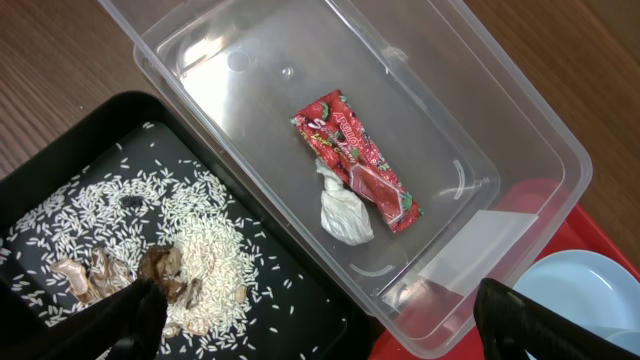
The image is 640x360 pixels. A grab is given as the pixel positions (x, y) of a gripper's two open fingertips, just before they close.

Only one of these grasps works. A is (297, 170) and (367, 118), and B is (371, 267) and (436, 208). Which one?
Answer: A

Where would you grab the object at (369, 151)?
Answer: [[299, 174], [372, 127]]

